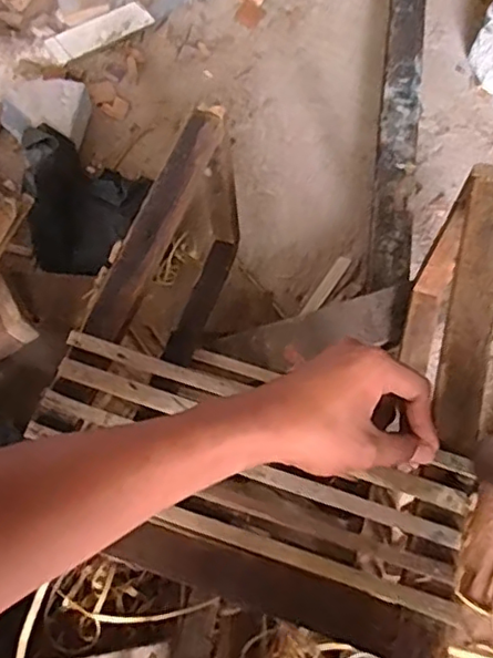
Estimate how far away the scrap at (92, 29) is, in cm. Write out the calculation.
Opposite edges: (47, 55), (148, 10)
Real span ≈ 18.2 cm
Span in pixels = √((148 − 47)² + (55 − 10)²) = 111 px
Focal length ≈ 650 px
Distance from the camera = focal length × real span / span in pixels = 650 × 18.2 / 111 = 106.6 cm
